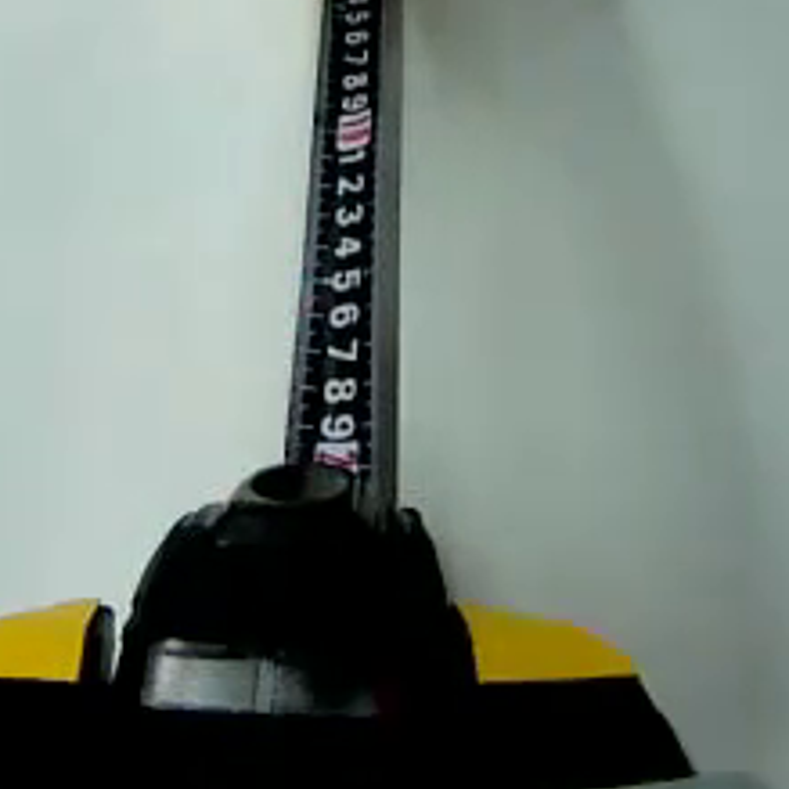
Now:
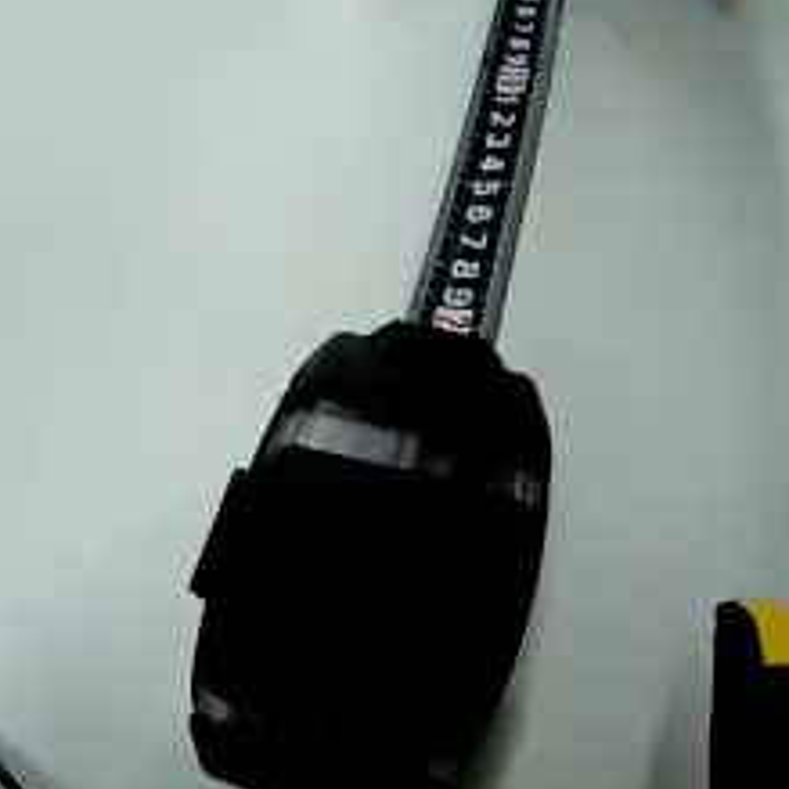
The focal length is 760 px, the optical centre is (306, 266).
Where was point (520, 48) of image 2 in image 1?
[358, 86]
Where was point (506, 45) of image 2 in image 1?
[340, 87]
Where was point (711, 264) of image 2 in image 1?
[618, 265]
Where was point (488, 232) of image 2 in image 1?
[356, 303]
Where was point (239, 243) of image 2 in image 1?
[100, 377]
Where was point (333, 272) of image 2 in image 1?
[202, 386]
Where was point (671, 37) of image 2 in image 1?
[531, 8]
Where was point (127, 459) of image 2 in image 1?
hidden
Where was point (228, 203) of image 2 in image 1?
[82, 334]
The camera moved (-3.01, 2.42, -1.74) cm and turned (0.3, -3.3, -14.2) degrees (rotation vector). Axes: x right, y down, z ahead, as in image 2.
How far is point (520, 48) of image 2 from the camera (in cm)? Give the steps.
Match in image 1: (358, 86)
Lens distortion: too large to triangulate
Depth by eye: about 25.3 cm
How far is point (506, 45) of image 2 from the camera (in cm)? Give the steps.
Match in image 1: (340, 87)
Lens distortion: too large to triangulate
Depth by eye: about 25.6 cm
